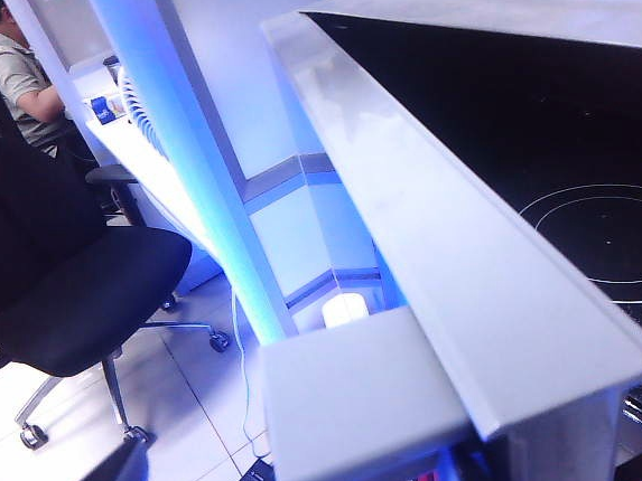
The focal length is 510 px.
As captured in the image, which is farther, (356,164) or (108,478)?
(356,164)

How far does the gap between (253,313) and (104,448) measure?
72.6 cm

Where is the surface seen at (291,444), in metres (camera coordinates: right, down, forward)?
(-0.005, 0.035, 0.088)

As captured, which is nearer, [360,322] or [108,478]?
[108,478]

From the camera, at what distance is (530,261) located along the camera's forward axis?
0.334 feet

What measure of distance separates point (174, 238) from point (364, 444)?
98.5 cm

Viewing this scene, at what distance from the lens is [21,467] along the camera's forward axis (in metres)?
1.062

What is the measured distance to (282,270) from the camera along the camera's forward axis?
19.67 inches

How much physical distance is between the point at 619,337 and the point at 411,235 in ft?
0.157

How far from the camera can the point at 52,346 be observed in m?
0.850

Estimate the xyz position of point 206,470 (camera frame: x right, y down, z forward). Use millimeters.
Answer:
(-208, 421, 943)

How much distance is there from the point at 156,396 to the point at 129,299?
1.036 feet

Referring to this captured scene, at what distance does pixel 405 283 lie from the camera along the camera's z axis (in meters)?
0.106

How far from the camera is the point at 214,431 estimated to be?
3.309ft

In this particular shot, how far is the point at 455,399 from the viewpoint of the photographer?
0.088 m

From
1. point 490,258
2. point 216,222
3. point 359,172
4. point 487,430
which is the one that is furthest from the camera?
point 216,222

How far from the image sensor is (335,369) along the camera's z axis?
0.326ft

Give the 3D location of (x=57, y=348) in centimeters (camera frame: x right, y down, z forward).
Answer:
(-42.6, 17.5, 84.7)

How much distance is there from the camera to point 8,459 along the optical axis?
108.8cm

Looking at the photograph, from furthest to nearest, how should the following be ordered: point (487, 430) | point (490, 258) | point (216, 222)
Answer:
1. point (216, 222)
2. point (490, 258)
3. point (487, 430)

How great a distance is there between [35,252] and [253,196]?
2.315 feet

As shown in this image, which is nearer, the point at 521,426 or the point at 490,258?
the point at 521,426

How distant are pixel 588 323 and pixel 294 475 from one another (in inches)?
2.22
